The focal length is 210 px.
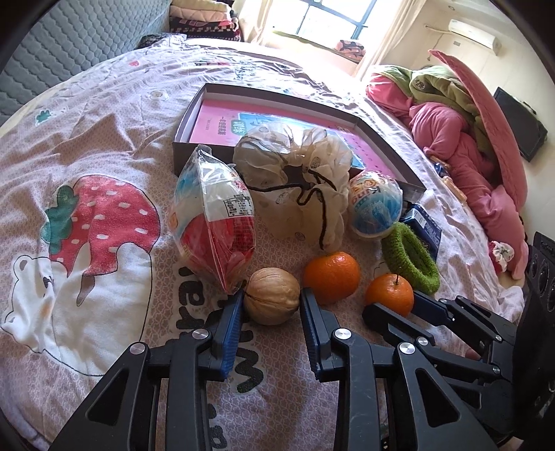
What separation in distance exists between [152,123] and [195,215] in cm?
21.2

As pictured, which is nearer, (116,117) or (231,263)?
(231,263)

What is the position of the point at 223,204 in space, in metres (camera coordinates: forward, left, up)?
(0.102, 0.025, 0.016)

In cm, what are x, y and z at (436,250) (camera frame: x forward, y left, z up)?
(18.2, -17.5, -1.3)

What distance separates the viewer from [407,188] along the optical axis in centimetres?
22.3

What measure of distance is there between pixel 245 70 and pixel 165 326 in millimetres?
610

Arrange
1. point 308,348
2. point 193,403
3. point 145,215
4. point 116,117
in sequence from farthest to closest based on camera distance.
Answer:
point 116,117 > point 145,215 > point 308,348 > point 193,403

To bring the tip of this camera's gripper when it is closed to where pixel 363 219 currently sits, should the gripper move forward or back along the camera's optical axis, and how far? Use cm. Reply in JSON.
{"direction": "forward", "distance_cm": 2.5}

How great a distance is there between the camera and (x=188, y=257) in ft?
0.341

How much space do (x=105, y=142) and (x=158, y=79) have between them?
0.236 meters

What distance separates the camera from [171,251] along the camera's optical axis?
126 millimetres

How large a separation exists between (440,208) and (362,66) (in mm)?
2975

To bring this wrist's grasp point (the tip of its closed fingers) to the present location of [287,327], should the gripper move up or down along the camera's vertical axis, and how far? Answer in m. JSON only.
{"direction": "down", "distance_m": 0.020}

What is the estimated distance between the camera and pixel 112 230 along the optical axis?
11.3 cm

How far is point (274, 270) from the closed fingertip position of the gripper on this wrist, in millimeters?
24

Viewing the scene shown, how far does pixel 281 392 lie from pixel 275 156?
149 millimetres

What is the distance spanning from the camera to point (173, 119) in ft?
0.740

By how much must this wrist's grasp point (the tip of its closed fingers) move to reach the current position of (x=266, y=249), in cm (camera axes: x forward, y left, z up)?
(2.1, 0.5, 2.6)

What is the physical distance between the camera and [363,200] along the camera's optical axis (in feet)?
0.509

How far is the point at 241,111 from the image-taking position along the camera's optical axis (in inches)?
11.25

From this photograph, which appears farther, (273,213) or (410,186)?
(410,186)

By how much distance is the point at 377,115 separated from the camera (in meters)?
0.566

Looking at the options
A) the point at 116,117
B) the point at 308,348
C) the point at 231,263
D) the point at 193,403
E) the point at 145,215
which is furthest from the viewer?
the point at 116,117

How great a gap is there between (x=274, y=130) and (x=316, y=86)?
22.98 inches

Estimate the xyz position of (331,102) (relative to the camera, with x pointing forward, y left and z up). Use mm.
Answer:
(485, -157, 371)

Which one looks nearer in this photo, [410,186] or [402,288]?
[402,288]

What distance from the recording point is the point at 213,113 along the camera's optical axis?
257 millimetres
